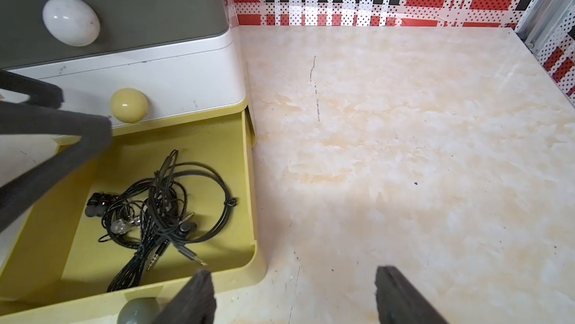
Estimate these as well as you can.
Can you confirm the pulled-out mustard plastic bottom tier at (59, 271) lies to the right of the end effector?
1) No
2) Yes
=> 1)
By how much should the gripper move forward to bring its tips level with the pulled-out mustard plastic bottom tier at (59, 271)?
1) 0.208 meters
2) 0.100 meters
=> 2)
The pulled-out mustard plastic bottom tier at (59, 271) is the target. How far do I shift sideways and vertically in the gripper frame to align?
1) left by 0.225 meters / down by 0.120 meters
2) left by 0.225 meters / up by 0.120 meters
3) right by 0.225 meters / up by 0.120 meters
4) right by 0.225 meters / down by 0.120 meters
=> 1)
